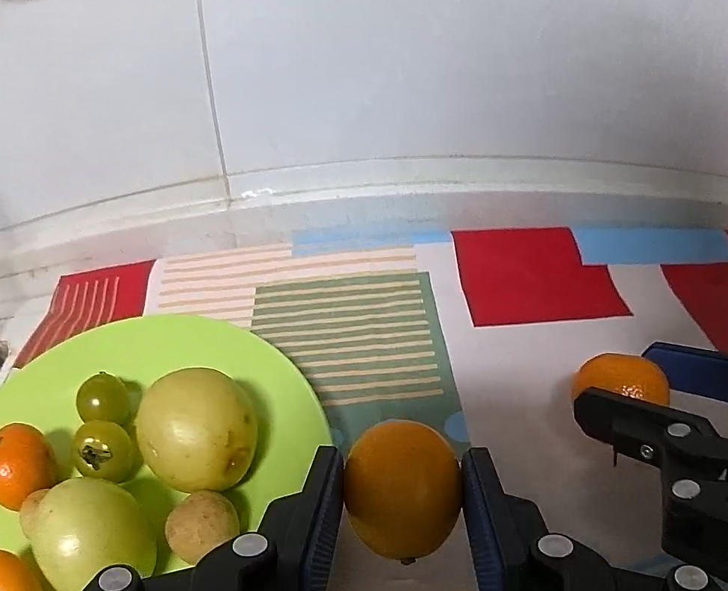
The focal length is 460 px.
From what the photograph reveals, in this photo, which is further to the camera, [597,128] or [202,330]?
[597,128]

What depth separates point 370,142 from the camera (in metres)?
0.287

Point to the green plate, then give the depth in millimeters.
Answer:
(272,360), 206 millimeters

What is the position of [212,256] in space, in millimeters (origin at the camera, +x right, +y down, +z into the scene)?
(-103, -28, 300)

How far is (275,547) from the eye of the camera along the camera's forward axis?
2.90 inches

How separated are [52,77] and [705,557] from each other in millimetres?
391

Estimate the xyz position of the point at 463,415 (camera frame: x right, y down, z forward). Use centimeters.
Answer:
(4.4, 5.3, 19.7)

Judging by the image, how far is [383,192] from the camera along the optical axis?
0.971ft

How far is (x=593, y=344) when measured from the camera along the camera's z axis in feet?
0.745

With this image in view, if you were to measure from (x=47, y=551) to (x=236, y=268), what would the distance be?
20.9 centimetres

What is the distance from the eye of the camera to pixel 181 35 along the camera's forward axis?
0.766 feet

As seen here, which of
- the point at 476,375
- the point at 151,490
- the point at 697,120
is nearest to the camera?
the point at 151,490

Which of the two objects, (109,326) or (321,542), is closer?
(321,542)

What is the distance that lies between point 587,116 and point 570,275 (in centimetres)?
11.6

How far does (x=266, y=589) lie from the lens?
0.066m

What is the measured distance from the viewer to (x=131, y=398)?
204 millimetres

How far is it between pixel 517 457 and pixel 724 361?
0.095 metres

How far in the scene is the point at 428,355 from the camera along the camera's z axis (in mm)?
228

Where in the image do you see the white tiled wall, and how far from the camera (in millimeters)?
(482, 61), 255 millimeters
